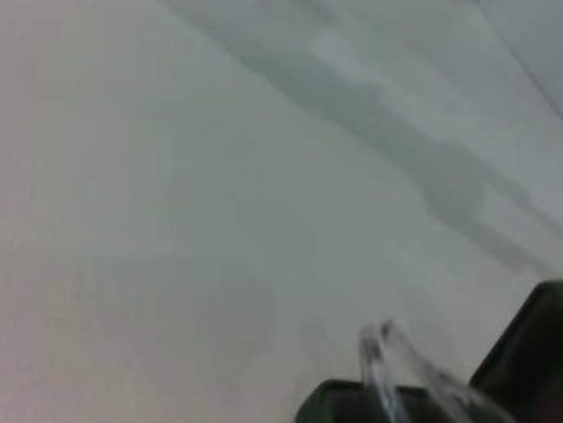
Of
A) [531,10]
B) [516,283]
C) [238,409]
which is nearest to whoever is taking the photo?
[238,409]

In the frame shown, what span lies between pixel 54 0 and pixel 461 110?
0.895ft

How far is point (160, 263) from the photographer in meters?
0.260

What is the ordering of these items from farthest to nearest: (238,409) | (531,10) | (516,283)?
(531,10) → (516,283) → (238,409)

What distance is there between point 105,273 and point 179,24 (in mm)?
180

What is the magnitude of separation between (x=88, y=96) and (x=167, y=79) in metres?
0.048

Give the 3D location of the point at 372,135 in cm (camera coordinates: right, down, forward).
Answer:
(4.9, -4.1, 40.6)

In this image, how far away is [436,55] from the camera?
0.551 m

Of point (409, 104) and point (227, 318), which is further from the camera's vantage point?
point (409, 104)

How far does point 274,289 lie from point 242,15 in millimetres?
205

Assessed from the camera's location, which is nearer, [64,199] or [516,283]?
[64,199]

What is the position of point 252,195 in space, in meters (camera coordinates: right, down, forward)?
(-0.012, -0.006, 0.313)

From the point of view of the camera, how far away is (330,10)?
0.507 m

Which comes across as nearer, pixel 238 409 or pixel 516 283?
pixel 238 409

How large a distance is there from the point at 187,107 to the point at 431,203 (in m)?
0.136

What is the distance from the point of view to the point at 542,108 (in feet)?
1.946

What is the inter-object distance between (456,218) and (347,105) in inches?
3.44

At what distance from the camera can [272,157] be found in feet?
1.118

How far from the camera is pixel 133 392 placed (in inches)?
8.73

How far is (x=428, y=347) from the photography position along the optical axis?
302 mm

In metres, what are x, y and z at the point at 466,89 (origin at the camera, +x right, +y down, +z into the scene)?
(0.132, -0.087, 0.534)

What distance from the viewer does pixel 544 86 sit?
61.0 cm

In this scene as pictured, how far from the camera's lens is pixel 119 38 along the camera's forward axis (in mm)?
346
